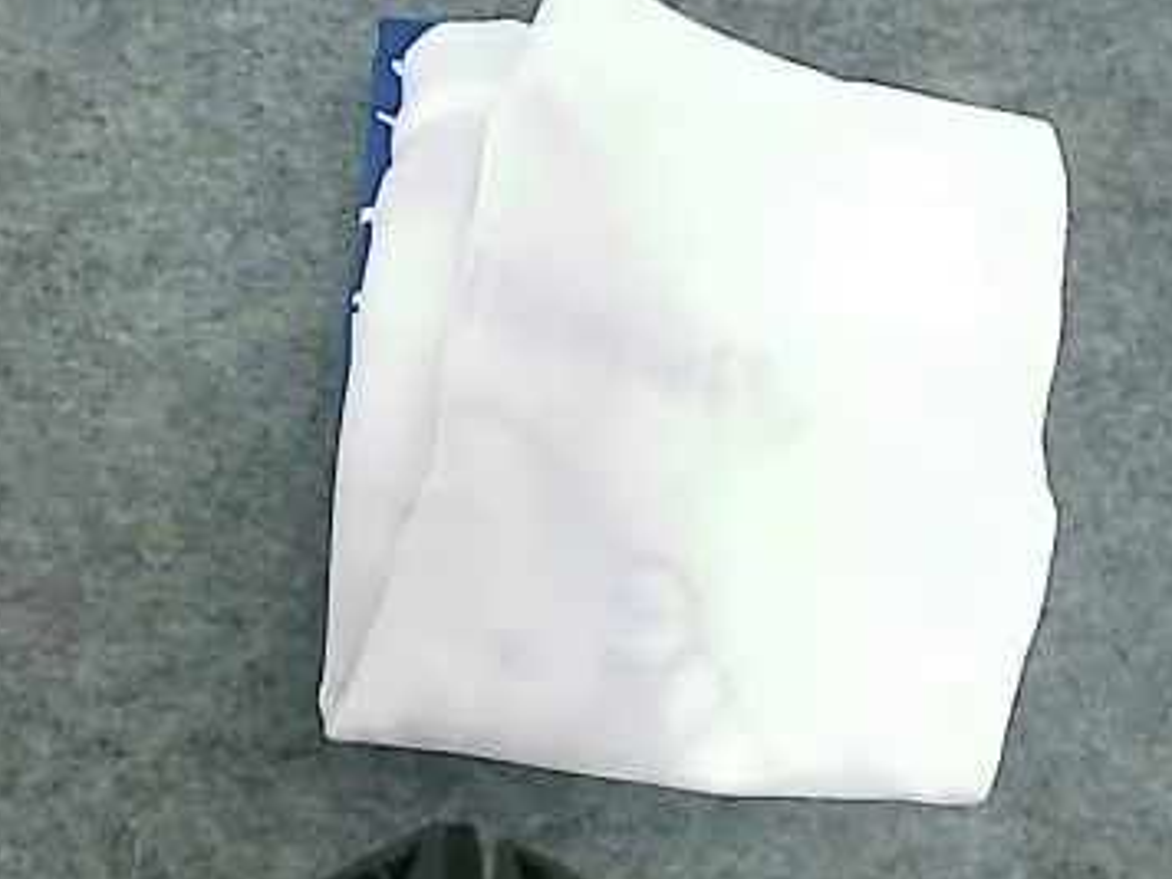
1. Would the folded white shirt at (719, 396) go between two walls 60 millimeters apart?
Nope.
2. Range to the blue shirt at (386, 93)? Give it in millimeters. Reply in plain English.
Maybe 344 millimeters.
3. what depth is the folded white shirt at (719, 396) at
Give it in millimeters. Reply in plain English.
Roughly 304 millimeters from the viewpoint.
